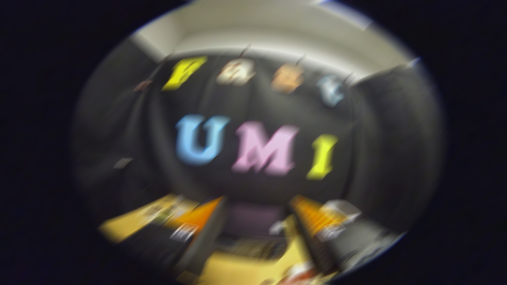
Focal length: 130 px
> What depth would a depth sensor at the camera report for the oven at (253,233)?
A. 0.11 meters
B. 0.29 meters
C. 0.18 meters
B. 0.29 meters
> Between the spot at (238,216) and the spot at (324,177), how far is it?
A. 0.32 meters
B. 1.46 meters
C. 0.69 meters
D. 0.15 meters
C. 0.69 meters
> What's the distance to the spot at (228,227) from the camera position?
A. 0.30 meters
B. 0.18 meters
A. 0.30 meters
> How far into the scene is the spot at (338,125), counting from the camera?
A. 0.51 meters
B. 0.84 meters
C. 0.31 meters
B. 0.84 meters
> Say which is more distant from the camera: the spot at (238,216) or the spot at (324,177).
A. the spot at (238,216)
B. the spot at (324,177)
B. the spot at (324,177)
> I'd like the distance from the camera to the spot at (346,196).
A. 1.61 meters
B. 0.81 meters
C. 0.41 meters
B. 0.81 meters
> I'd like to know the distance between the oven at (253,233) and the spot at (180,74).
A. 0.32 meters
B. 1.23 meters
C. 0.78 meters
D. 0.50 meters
B. 1.23 meters
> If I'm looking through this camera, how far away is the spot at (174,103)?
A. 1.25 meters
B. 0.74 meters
B. 0.74 meters
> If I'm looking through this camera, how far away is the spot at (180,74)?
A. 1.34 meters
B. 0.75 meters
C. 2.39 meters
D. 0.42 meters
B. 0.75 meters
